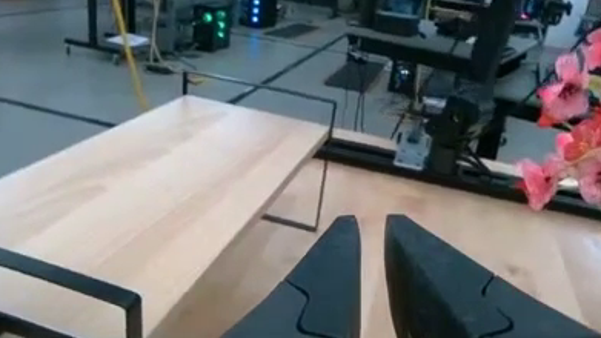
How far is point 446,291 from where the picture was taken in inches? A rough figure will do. 3 inches.
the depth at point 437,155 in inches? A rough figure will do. 33 inches.
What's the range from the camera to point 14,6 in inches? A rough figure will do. 207 inches.
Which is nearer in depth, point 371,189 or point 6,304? Point 6,304.
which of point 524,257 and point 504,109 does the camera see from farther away Point 504,109.
